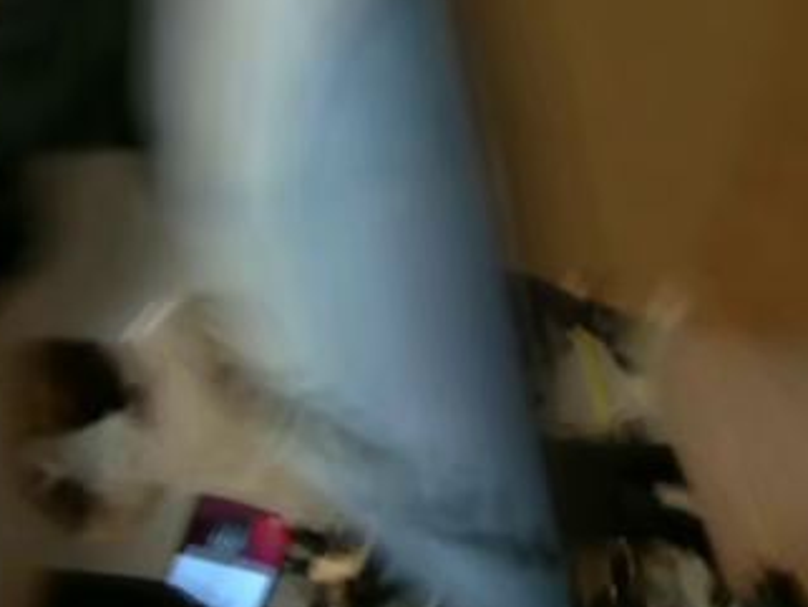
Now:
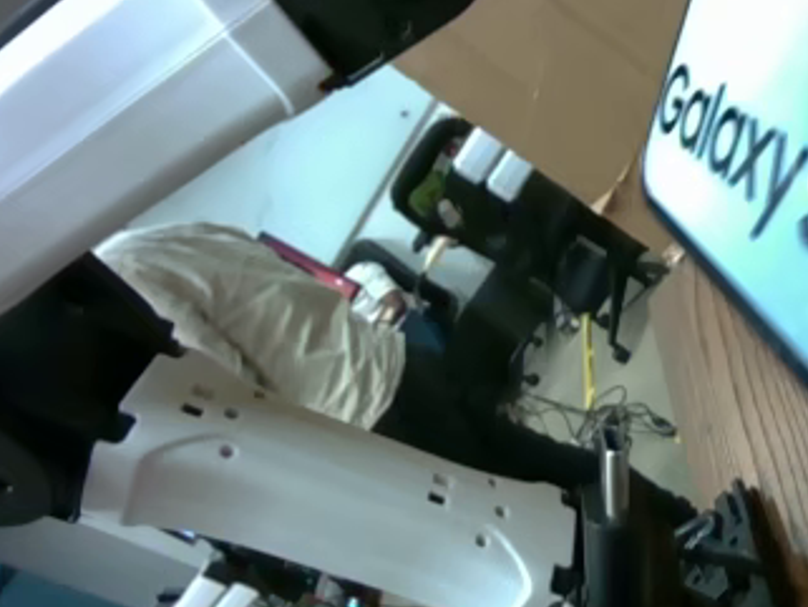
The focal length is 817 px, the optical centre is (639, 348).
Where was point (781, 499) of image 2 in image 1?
out of view
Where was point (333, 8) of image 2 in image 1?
moved
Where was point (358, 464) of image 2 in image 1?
out of view
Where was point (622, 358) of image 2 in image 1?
[633, 367]
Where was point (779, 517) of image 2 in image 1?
out of view
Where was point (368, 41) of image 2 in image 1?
moved
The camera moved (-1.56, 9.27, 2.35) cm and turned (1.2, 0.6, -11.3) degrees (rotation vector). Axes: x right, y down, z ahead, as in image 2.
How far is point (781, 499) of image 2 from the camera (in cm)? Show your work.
Match in image 1: out of view, so can't triangulate
Depth ≈ 55.7 cm
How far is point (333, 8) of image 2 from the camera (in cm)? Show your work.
Match in image 1: it moved, so can't triangulate
Depth ≈ 21.3 cm
